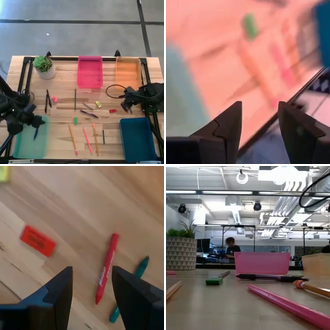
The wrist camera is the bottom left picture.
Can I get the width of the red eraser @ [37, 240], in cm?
2.3cm
